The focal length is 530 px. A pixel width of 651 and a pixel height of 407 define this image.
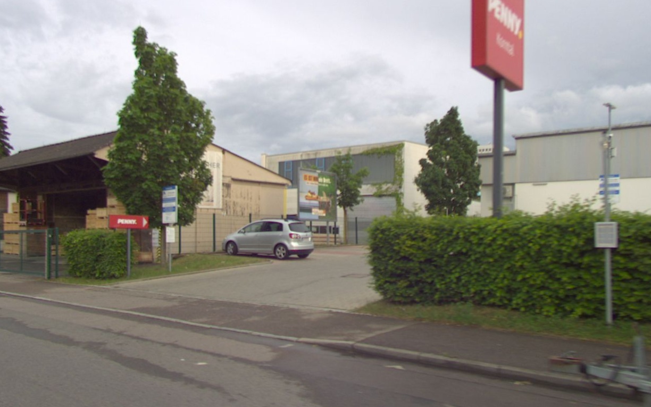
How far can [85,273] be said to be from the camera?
17249mm

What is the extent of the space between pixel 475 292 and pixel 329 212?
71.6 ft

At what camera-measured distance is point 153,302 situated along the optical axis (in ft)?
42.0

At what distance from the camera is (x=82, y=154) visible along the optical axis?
26.5m

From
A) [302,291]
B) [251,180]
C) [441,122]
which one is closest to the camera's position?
[302,291]

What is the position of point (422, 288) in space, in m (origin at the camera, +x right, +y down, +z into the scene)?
(1.81, 1.55, 10.10)

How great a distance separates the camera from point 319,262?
2207cm

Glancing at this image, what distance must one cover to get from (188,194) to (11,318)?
30.0 ft

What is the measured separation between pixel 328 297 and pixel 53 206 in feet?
115

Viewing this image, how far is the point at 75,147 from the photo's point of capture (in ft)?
105

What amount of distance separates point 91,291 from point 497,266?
1161 centimetres

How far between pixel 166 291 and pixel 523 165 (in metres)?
35.8

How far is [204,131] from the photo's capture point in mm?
19232

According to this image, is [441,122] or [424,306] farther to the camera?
[441,122]

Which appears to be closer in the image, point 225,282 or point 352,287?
point 352,287

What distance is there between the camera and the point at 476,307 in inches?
351

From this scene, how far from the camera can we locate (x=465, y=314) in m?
8.67

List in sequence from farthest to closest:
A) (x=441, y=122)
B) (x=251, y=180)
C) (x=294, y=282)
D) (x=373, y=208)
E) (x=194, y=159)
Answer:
1. (x=373, y=208)
2. (x=441, y=122)
3. (x=251, y=180)
4. (x=194, y=159)
5. (x=294, y=282)

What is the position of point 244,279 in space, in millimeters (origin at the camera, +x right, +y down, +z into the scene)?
(-2502, 2294, 16262)

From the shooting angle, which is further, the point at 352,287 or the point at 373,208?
the point at 373,208

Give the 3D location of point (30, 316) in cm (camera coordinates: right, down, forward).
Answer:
(-613, 229, 1057)

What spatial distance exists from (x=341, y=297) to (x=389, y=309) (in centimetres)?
218

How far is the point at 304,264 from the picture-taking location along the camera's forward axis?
2060 centimetres
